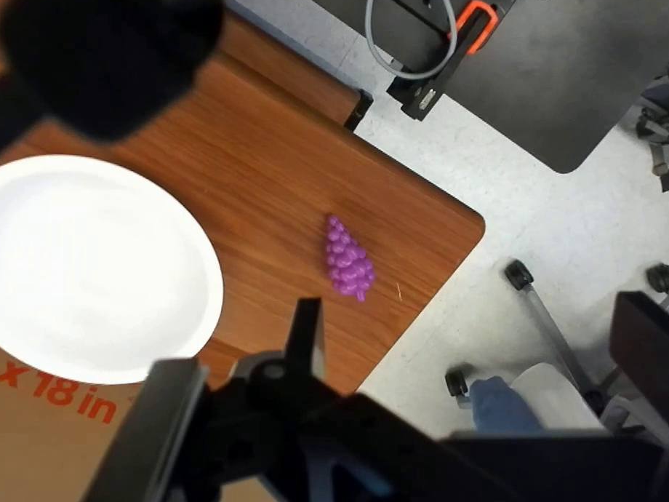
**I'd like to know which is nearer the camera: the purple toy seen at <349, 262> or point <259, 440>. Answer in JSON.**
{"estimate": "point <259, 440>"}

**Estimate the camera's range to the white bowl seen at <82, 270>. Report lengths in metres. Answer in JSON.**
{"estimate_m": 0.507}

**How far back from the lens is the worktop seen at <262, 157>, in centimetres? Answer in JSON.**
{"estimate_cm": 46.6}

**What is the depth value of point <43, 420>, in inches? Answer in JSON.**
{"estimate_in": 20.6}

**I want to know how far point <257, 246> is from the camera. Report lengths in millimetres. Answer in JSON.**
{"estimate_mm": 507}

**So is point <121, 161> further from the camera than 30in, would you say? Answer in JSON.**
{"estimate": false}

